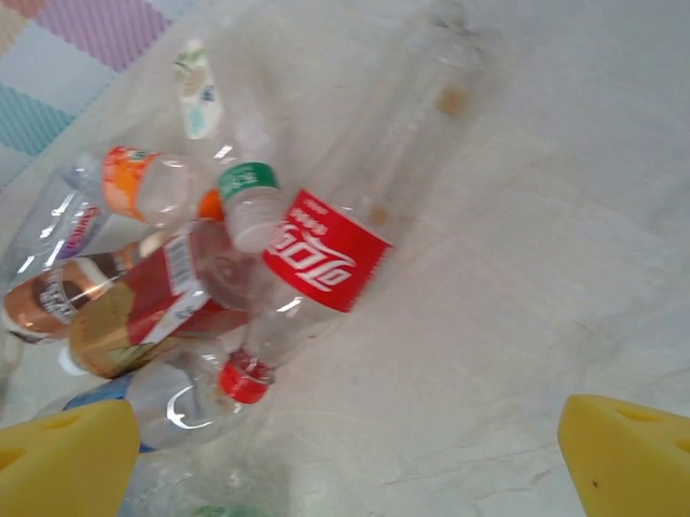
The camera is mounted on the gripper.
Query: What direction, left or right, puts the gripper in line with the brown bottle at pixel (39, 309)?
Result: left
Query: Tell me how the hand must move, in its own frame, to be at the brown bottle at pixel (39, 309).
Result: left by 24.5 cm; down by 11.3 cm; forward by 21.6 cm
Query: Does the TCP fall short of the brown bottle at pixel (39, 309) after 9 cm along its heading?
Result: yes
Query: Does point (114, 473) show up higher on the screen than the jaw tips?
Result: no
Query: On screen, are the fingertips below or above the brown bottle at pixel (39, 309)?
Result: below
